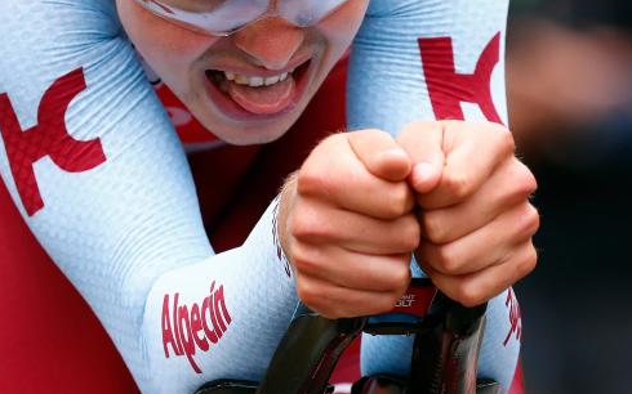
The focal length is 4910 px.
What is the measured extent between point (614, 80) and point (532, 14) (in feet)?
1.08

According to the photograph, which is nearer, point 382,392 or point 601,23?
point 382,392

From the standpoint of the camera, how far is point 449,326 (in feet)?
23.3

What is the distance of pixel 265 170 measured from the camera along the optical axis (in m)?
9.19

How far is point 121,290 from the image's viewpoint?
7.87 m

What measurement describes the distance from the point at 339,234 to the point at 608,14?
797cm

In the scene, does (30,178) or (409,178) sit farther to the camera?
(30,178)

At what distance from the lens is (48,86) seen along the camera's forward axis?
799cm

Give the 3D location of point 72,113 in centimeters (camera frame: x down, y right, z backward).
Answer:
(-14, -40, -799)

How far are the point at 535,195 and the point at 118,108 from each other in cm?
640

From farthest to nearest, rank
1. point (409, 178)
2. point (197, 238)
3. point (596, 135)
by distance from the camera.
point (596, 135) → point (197, 238) → point (409, 178)

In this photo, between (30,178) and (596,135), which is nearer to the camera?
(30,178)

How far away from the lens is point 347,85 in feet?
28.2

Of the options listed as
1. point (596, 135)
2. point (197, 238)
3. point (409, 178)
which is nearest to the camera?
point (409, 178)

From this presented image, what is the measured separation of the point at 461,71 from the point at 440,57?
4cm

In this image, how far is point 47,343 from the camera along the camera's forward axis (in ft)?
28.5

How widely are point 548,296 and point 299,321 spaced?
763 cm

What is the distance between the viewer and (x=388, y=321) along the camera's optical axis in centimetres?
721

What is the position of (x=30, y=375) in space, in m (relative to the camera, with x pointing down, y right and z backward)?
(0.31, -0.50, -8.59)

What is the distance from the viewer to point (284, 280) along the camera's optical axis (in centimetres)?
709

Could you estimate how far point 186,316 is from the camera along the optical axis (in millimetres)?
7539

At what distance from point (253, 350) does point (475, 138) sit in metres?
0.93

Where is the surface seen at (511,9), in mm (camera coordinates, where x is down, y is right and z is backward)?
(-538, 560, -14049)
